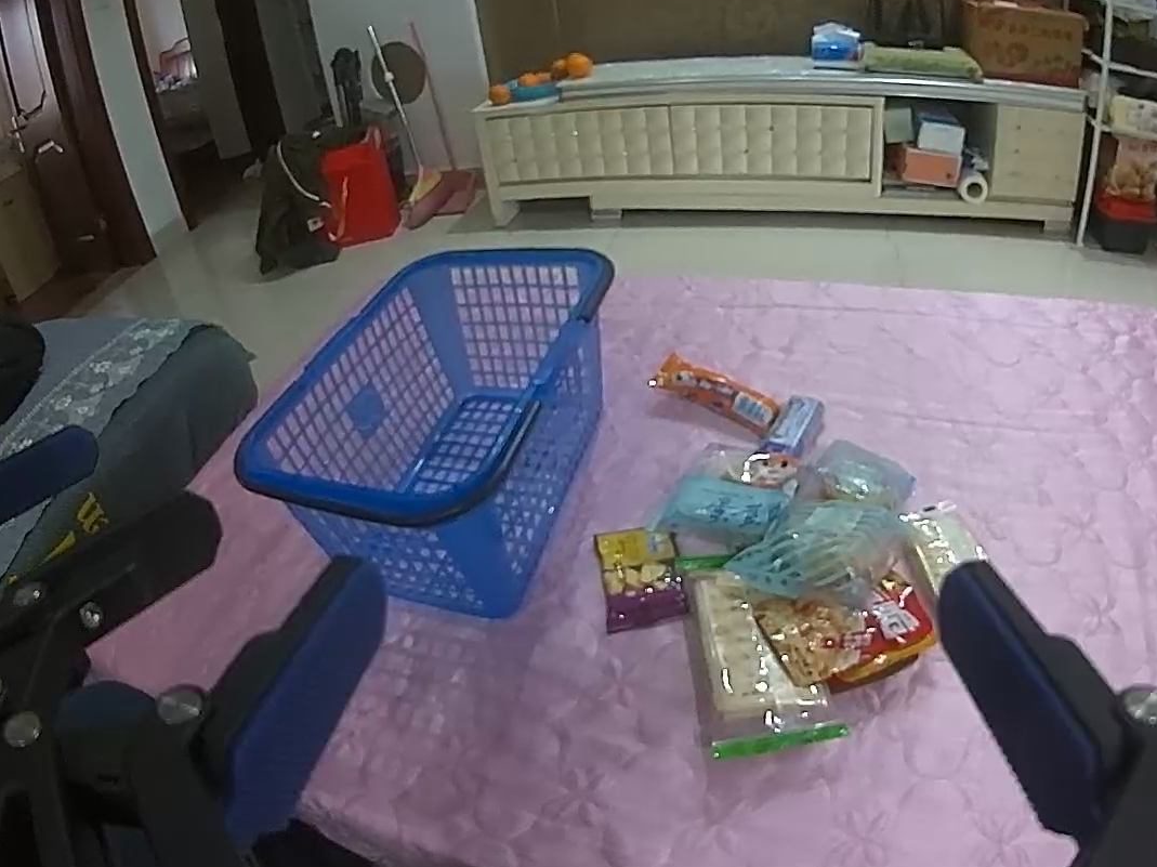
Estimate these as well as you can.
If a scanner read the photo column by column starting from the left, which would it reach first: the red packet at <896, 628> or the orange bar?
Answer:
the orange bar
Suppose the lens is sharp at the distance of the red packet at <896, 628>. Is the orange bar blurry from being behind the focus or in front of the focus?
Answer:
behind the focus
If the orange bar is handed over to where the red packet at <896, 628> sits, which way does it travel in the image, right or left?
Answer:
right
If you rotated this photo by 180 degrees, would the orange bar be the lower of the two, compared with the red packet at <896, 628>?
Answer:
yes
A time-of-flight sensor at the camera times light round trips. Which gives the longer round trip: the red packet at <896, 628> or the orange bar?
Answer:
the orange bar
